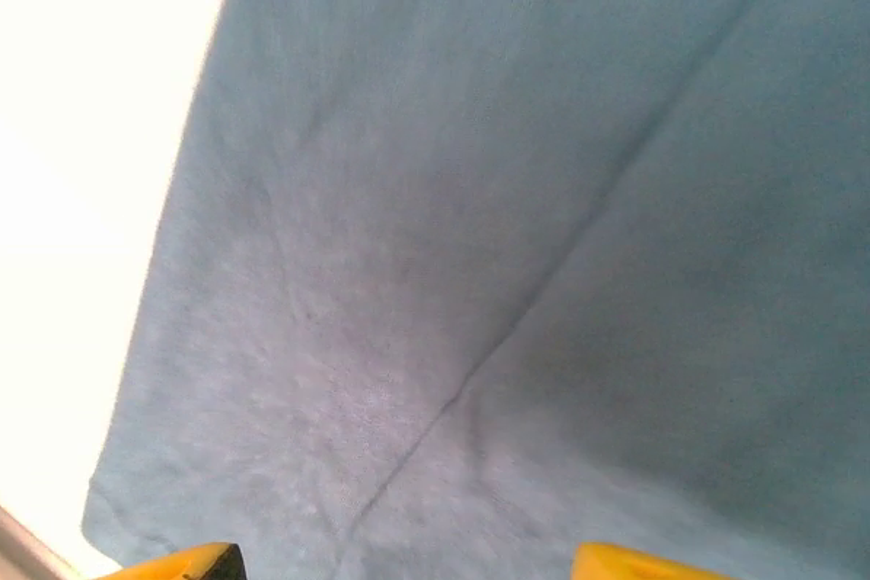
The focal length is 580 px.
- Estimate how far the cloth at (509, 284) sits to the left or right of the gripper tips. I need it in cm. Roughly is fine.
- 2 centimetres to the right, more or less.
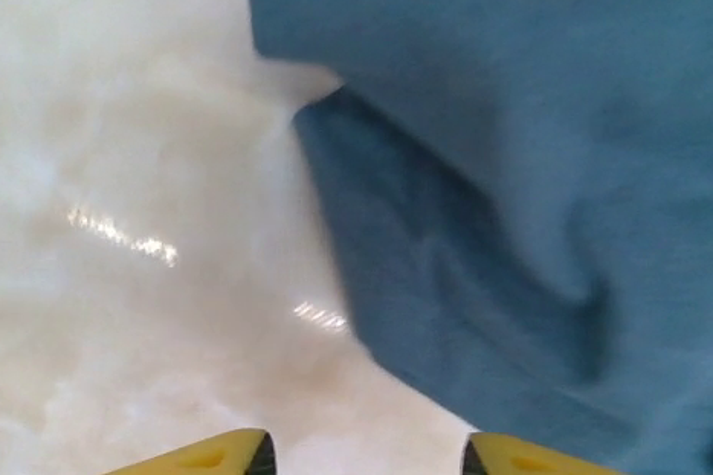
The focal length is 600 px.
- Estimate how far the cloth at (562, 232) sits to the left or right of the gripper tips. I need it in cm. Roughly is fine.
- 5 centimetres to the right, more or less.
